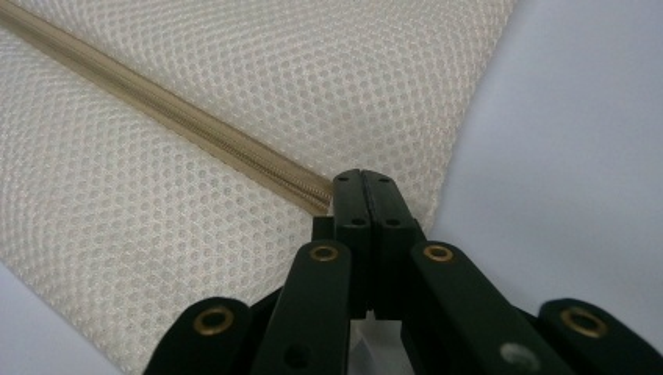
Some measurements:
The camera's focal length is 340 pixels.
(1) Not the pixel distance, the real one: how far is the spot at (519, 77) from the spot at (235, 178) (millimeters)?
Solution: Roughly 124 mm.
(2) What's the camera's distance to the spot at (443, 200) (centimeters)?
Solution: About 12 cm.
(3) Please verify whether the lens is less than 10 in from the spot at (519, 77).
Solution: Yes.
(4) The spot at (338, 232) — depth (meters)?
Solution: 0.08 m or so.
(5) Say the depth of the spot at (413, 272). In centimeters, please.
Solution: Approximately 7 cm.
